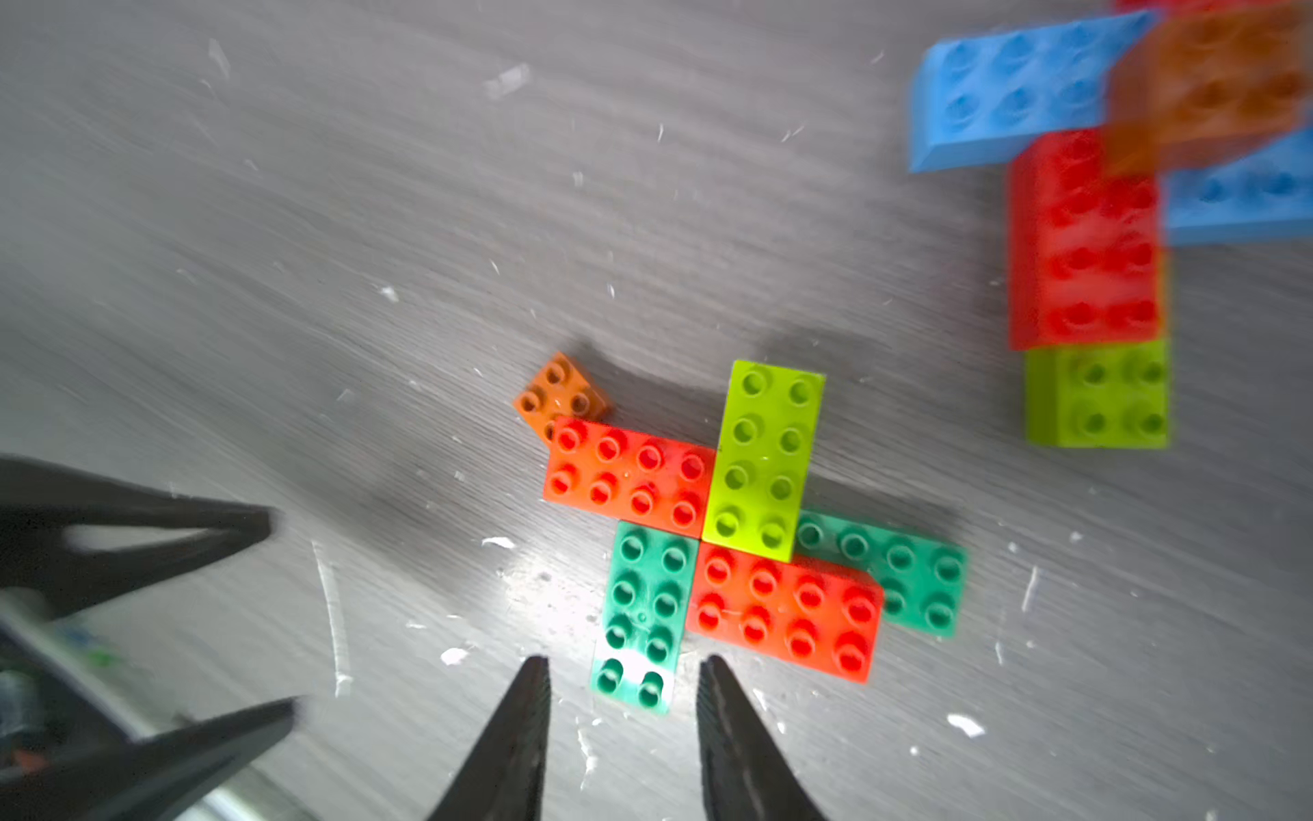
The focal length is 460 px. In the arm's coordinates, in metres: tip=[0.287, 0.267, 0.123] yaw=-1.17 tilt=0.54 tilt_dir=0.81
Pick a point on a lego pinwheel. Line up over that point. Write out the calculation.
Lego pinwheel: pixel (738, 539)
Where the gripper would land: (682, 570)
Error right in the image ~ 0.019 m
Error up in the image ~ 0.012 m
Image right, in the arm's axes = (cos(yaw), sin(yaw)) = (cos(-1.17), sin(-1.17)) = (0.390, -0.921)
Image up, in the arm's axes = (-sin(yaw), cos(yaw)) = (0.921, 0.390)
Move = error right * image right + error up * image up = 0.019 * (0.390, -0.921) + 0.012 * (0.921, 0.390) = (0.018, -0.013) m
New position = tip + move = (0.287, 0.267) + (0.018, -0.013) = (0.305, 0.254) m
Length of the move = sqrt(0.018**2 + (-0.013)**2) = 0.022 m
Lined up already (within 0.02 m)? 0.022 >= 0.02, so no
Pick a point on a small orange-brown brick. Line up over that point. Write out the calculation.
Small orange-brown brick: pixel (557, 395)
Where the gripper would land: (682, 570)
Error right in the image ~ -0.059 m
Error up in the image ~ 0.062 m
Image right, in the arm's axes = (cos(yaw), sin(yaw)) = (cos(-1.17), sin(-1.17)) = (0.390, -0.921)
Image up, in the arm's axes = (-sin(yaw), cos(yaw)) = (0.921, 0.390)
Move = error right * image right + error up * image up = -0.059 * (0.390, -0.921) + 0.062 * (0.921, 0.390) = (0.034, 0.079) m
New position = tip + move = (0.287, 0.267) + (0.034, 0.079) = (0.321, 0.346) m
Length of the move = sqrt(0.034**2 + 0.079**2) = 0.086 m
Lined up already (within 0.02 m)? 0.086 >= 0.02, so no
